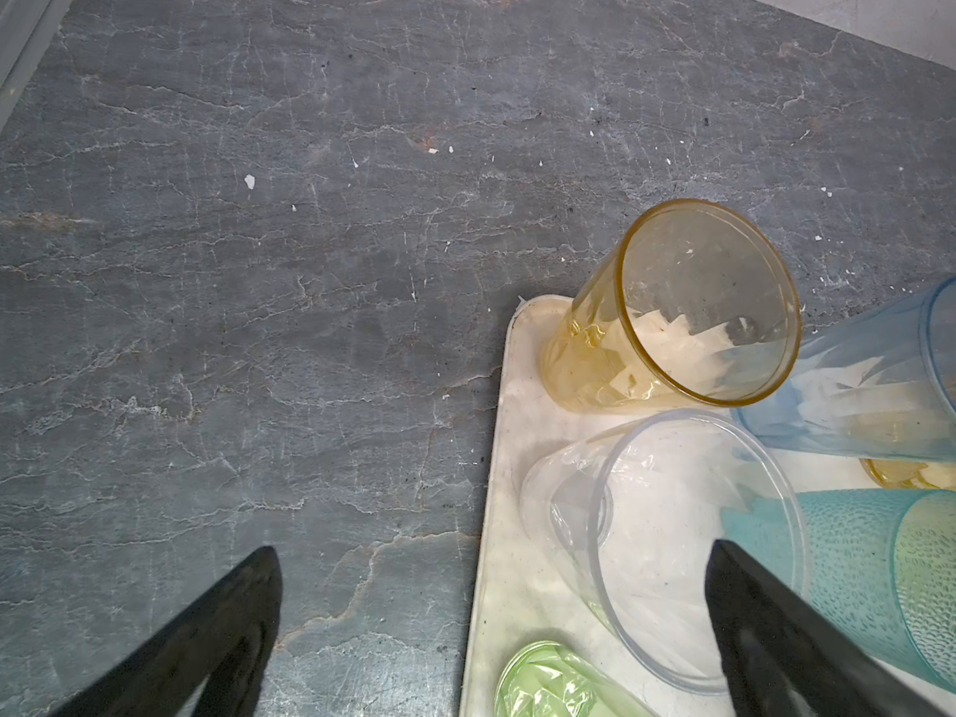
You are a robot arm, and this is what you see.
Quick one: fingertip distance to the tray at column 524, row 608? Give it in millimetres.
roughly 193 millimetres
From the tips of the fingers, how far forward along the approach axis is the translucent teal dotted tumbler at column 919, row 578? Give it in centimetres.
About 5.9 centimetres.
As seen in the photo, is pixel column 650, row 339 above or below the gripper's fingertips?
Pixel column 650, row 339 appears above the gripper's fingertips in the photo.
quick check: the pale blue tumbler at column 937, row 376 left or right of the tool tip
Right.
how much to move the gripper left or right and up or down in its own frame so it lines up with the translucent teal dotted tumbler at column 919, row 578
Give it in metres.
It's 0.185 metres right and 0.087 metres down in the gripper's frame.
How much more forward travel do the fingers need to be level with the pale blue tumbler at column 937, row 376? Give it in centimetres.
Approx. 9.5 centimetres.
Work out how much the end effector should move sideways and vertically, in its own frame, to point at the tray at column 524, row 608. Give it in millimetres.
To center the tray at column 524, row 608 on the tool axis, the gripper moves 17 millimetres right and 166 millimetres down.
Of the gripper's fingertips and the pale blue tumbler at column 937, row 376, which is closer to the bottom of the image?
The gripper's fingertips are nearer the bottom of the image than the pale blue tumbler at column 937, row 376.
